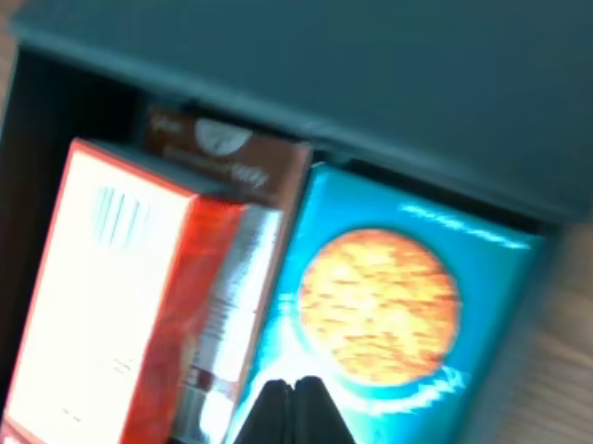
Could you tell me how far apart the surface at [176, 134] and the surface at [592, 98] really are, in mm?

Approx. 156 mm

Find the depth of the surface at [592, 98]. Measure in mm.

Approx. 140 mm

Checking: how far is the surface at [315, 411] from my camera right now, in mm?

Approx. 77 mm

From this vantage point, how far off is the surface at [34, 340], in mm?

Approx. 200 mm

Depth to the surface at [176, 134], please. Measure in mm.

Approx. 225 mm

